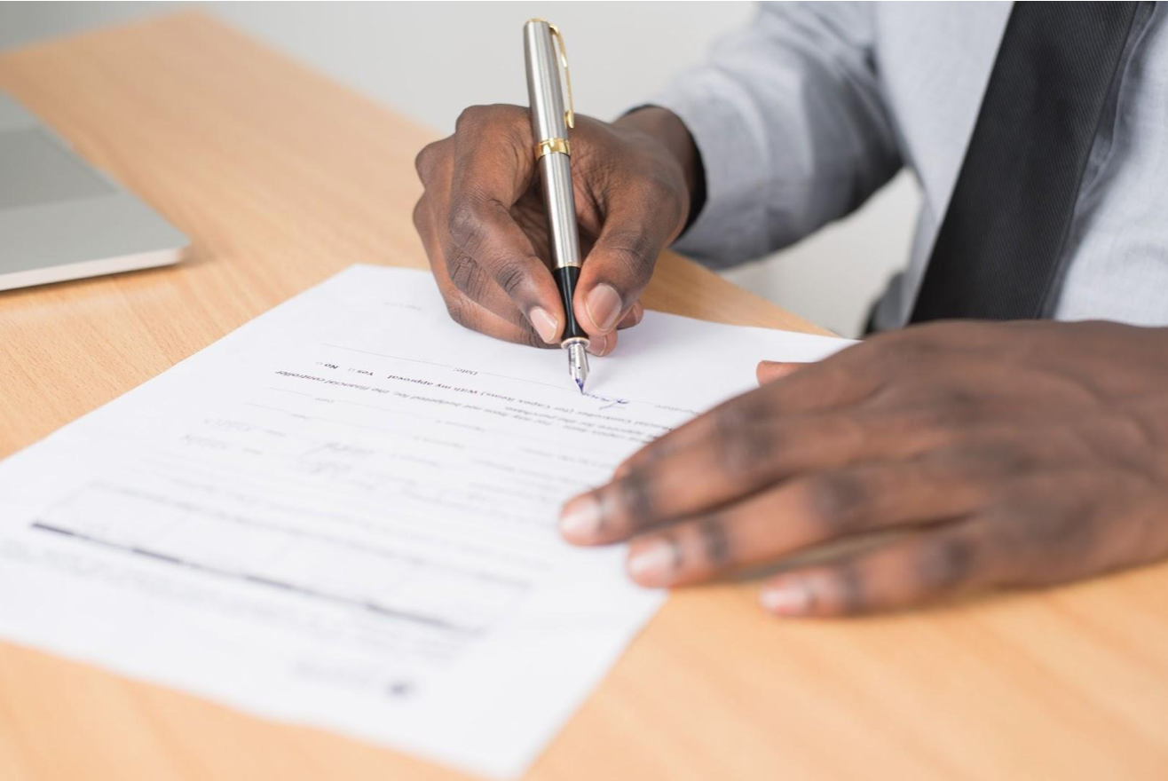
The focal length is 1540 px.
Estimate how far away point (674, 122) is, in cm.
65.4
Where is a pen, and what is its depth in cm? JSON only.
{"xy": [555, 173], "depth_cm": 51.9}
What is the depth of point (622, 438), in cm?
45.8
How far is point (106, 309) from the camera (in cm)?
54.5
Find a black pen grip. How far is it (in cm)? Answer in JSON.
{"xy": [566, 300], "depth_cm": 49.6}
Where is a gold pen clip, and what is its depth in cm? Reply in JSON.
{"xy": [566, 74], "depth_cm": 55.3}
